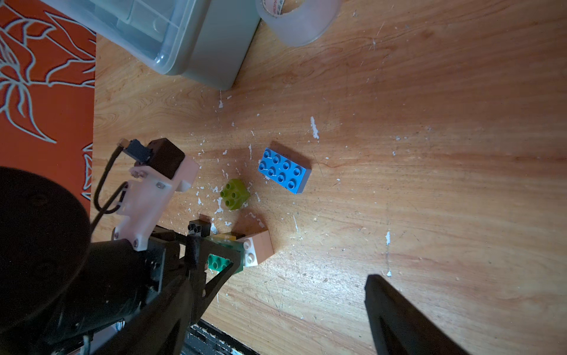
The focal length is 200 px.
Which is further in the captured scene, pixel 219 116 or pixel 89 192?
pixel 89 192

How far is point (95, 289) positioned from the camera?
147mm

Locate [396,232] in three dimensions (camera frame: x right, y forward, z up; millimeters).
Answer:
(118, 197, -55)

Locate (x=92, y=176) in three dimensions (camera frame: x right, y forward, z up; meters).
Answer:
(-0.596, 0.639, -0.010)

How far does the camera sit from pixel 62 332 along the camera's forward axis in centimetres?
13.6

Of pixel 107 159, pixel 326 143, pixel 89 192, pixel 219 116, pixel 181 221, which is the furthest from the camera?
pixel 89 192

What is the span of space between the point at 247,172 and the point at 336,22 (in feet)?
0.691

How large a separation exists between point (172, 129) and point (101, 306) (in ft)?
1.056

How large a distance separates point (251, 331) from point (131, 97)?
55.6cm

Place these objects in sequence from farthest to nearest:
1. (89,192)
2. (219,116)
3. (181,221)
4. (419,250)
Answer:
1. (89,192)
2. (181,221)
3. (219,116)
4. (419,250)

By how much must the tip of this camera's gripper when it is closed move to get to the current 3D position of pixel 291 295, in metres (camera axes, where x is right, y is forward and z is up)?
(0.018, 0.161, -0.097)

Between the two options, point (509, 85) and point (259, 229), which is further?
point (259, 229)

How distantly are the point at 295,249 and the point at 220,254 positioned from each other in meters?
0.097

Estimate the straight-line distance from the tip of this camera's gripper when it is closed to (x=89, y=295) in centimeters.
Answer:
15.0

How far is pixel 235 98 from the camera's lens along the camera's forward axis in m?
0.315

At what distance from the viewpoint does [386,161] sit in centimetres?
20.3

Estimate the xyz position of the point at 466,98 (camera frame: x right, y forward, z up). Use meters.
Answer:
(0.164, 0.172, 0.060)

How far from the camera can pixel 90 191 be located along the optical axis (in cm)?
64.3

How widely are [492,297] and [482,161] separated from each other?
104 mm

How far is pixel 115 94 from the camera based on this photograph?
0.552 metres

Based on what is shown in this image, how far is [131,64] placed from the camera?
506 millimetres

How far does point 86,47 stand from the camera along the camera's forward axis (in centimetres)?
62.8

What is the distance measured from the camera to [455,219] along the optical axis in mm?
174

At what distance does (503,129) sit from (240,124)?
0.285 meters

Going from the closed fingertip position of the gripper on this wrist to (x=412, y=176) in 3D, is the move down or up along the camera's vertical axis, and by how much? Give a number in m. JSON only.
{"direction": "up", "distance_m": 0.048}

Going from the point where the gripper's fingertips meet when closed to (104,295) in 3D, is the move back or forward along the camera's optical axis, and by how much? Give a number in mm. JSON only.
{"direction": "forward", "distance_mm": 55}

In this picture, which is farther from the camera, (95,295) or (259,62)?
(259,62)
